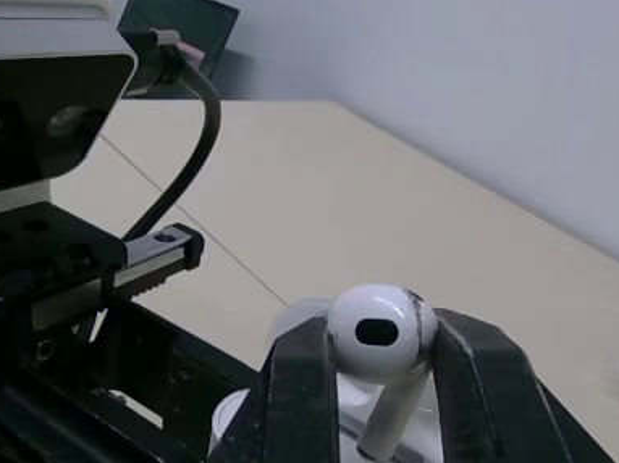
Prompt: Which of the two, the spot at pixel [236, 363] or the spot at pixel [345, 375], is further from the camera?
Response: The spot at pixel [236, 363].

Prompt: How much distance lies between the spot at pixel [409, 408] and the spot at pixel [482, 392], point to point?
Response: Approximately 27 millimeters.

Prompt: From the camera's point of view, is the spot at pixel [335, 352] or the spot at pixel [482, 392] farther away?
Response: The spot at pixel [335, 352].

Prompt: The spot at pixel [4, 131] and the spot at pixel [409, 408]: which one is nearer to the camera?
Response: The spot at pixel [409, 408].

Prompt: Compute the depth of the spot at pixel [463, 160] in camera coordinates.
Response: Approximately 782 millimeters.

